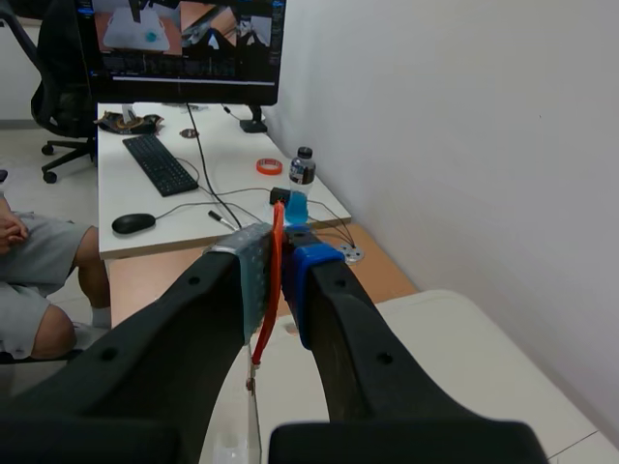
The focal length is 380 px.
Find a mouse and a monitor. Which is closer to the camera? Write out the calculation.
Mouse: at (128, 224), depth ≈ 94.5 cm
Monitor: at (151, 50), depth ≈ 114.5 cm
Comparison: 94.5 < 114.5
Closer to the camera: mouse
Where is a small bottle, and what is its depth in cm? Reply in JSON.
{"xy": [302, 166], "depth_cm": 98.5}
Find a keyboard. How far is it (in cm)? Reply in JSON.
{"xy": [168, 176], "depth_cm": 116.8}
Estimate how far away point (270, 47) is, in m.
1.247
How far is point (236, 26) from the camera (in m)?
1.179
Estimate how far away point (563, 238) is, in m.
0.607
